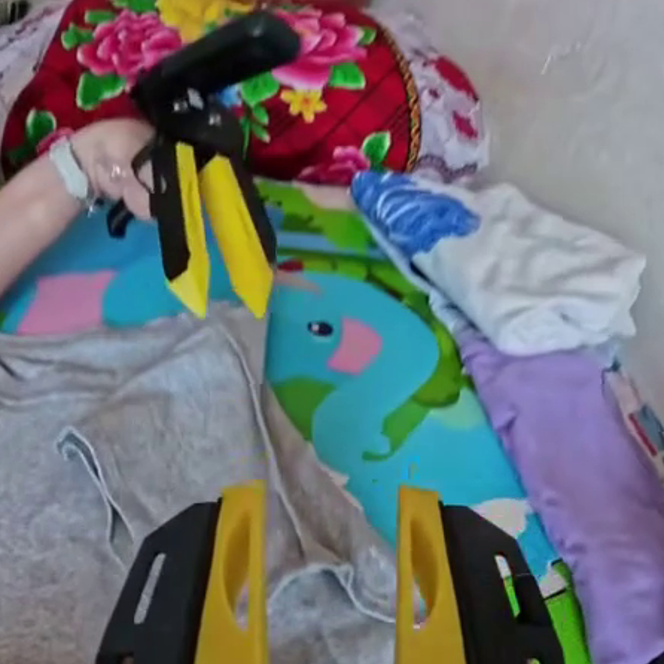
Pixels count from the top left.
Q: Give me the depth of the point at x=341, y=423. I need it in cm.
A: about 41.2 centimetres
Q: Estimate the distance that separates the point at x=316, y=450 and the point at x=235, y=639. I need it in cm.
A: about 32.4 centimetres
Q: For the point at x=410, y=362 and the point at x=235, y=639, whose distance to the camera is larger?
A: the point at x=410, y=362
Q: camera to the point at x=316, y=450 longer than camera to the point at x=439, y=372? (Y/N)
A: N
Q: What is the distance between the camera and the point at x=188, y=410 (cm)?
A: about 36.0 centimetres
